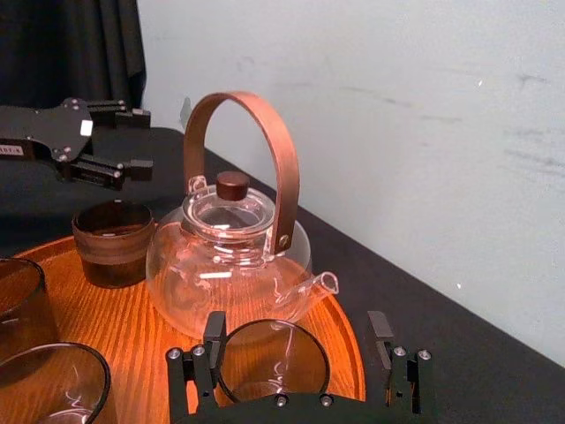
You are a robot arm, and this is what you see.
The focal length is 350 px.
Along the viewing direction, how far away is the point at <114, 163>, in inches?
The z-distance from the camera to the point at <114, 163> is 12.0 inches.
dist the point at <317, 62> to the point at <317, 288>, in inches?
The distance from the point at <317, 62> to the point at <317, 288> is 13.4 inches.
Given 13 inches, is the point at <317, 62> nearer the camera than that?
no
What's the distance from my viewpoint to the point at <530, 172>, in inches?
The point at <530, 172> sits 11.9 inches from the camera.
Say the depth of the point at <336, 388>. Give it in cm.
The point at <336, 388> lies at roughly 25.8 centimeters from the camera.
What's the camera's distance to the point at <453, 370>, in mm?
From the lens, the point at <453, 370> is about 288 millimeters away.
